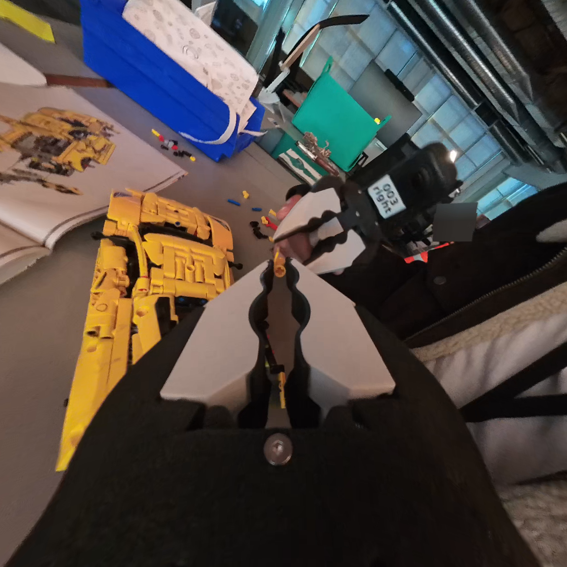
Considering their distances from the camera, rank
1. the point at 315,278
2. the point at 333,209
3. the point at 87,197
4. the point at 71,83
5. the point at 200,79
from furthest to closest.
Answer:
1. the point at 200,79
2. the point at 71,83
3. the point at 87,197
4. the point at 333,209
5. the point at 315,278

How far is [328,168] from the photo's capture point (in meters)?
1.102

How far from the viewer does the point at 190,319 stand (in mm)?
88

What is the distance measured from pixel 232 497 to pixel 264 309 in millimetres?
67

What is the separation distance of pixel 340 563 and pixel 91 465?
0.169 feet

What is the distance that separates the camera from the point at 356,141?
1.235 m

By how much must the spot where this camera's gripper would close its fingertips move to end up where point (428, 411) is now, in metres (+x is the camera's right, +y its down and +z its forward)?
(0.037, 0.047, -0.092)

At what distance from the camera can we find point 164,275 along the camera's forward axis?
17.9cm

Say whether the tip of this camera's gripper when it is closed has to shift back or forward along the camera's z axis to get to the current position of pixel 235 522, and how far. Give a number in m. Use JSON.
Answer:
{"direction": "back", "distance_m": 0.112}

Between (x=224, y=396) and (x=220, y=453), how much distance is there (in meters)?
0.017

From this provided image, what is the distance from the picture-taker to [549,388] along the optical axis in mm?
213

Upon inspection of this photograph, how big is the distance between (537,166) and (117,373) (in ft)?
25.243

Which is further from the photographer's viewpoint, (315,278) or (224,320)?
(315,278)

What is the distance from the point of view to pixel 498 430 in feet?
0.744

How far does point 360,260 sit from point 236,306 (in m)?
0.161

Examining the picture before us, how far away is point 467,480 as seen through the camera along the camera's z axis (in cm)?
4.9

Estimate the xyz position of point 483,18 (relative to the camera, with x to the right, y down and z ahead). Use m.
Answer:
(2.867, -3.799, 3.414)

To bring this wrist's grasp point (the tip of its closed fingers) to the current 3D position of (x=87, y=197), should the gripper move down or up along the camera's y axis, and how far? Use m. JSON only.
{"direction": "up", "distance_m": 0.075}

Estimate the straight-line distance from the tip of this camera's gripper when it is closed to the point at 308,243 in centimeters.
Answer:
11.6

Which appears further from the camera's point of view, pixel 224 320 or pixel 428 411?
pixel 224 320

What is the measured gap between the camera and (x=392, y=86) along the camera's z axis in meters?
4.929

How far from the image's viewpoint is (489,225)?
0.346 meters

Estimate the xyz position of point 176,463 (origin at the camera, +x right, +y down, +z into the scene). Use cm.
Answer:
(-2.1, 3.6, 4.7)

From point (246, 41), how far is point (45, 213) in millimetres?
6725

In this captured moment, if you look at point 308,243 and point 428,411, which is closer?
point 428,411

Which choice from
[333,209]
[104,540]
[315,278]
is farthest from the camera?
[333,209]

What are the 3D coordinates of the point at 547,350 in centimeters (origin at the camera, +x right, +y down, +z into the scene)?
(25.4, 6.4, 22.9)
